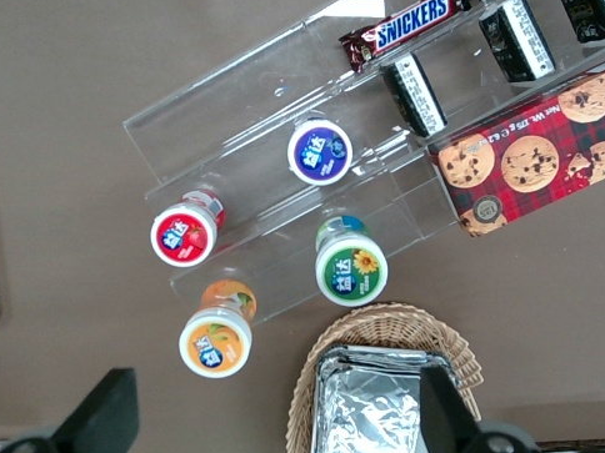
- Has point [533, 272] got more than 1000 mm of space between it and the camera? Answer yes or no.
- no
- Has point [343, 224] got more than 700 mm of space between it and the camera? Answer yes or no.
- no
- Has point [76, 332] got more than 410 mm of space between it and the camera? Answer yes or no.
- yes
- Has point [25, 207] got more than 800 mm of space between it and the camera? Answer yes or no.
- no
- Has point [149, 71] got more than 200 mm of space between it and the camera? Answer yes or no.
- yes
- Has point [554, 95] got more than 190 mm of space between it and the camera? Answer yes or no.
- yes
